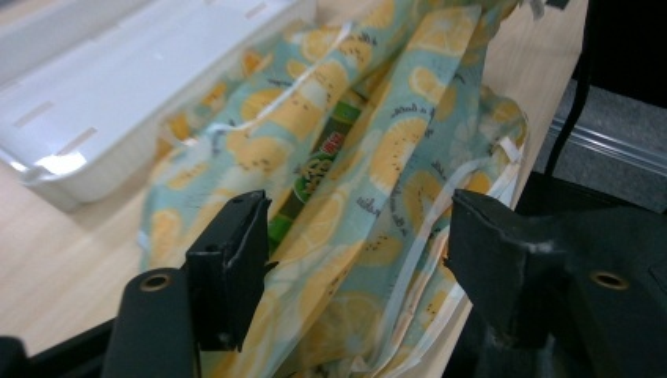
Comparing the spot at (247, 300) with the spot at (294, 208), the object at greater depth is the spot at (294, 208).
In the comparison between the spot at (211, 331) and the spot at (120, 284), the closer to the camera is the spot at (211, 331).
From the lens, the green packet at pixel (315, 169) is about 8.1 inches away.
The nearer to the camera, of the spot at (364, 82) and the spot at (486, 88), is the spot at (364, 82).
